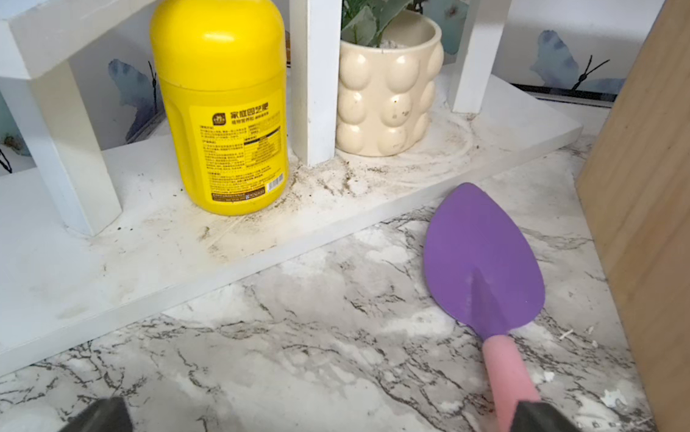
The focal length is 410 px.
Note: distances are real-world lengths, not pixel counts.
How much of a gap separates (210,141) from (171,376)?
0.381 feet

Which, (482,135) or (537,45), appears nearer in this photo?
(482,135)

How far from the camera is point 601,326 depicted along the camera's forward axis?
0.25m

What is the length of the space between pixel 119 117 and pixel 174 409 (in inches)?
12.76

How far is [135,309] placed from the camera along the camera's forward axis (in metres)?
0.22

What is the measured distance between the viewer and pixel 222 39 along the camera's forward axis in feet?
0.63

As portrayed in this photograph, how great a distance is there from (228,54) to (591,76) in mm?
451

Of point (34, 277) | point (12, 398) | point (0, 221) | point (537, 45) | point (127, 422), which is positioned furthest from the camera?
point (537, 45)

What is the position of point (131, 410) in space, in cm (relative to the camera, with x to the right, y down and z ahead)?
(-10.2, 8.6, 19.4)

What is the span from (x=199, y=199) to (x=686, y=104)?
0.28 meters

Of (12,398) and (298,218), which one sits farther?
(298,218)

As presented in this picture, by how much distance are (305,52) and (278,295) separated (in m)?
0.14

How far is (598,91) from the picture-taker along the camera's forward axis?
49.2 cm

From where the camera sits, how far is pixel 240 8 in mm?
199

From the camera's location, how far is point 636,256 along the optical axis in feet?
0.81

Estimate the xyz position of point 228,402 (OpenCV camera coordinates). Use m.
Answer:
(-0.057, 0.084, 0.201)

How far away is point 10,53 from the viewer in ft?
0.35

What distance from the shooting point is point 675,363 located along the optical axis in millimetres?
205

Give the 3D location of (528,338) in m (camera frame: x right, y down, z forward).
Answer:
(0.100, 0.062, 0.238)

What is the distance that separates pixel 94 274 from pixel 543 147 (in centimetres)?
34.8

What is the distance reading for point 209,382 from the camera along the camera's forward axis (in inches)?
8.12

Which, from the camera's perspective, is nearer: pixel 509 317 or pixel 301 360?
pixel 301 360

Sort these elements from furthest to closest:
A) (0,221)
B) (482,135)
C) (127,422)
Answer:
(482,135), (0,221), (127,422)
